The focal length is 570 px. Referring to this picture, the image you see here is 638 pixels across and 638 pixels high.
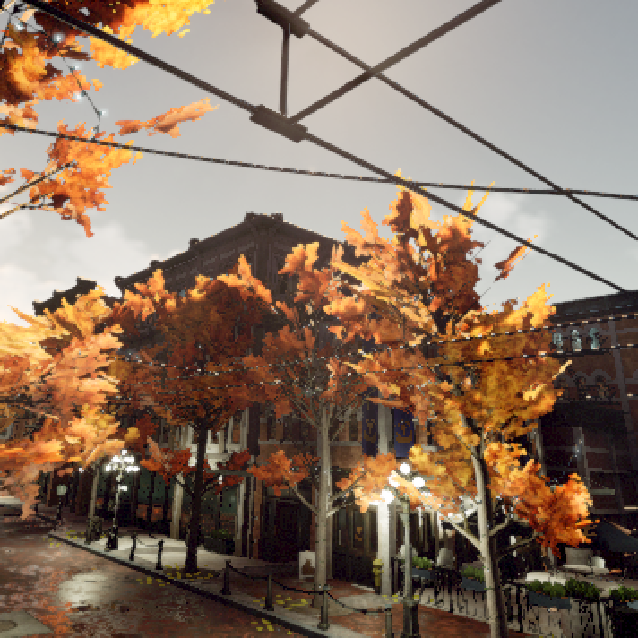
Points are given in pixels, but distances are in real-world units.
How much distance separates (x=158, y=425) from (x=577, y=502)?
21.0 meters

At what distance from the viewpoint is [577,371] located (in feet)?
108

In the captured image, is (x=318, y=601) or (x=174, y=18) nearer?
(x=174, y=18)

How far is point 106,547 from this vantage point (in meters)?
23.2

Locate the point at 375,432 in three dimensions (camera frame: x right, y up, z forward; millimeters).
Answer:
(1712, -3528, 19777)

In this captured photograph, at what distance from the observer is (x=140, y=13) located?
210 inches

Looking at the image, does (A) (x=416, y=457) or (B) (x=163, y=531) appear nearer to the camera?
(A) (x=416, y=457)

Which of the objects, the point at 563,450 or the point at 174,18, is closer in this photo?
the point at 174,18

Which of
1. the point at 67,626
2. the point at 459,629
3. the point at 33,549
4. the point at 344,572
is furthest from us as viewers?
the point at 33,549

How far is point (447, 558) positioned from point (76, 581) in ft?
38.2

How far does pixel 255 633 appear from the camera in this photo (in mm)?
14575

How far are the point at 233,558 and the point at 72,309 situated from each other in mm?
12637

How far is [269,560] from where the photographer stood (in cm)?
2344

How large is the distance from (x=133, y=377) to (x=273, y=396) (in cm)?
1189

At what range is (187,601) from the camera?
17.1 m

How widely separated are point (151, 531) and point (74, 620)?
15.9 m

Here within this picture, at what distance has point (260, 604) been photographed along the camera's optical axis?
1647 cm

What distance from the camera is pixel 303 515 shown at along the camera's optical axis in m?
22.6

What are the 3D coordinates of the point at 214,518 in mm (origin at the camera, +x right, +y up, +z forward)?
(-4635, -8266, 25731)

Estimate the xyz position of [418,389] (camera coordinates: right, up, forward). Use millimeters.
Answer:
(2010, -1372, 12674)

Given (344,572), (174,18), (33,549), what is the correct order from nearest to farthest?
1. (174,18)
2. (344,572)
3. (33,549)

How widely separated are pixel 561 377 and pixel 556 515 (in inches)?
909

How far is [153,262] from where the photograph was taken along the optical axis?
111 ft
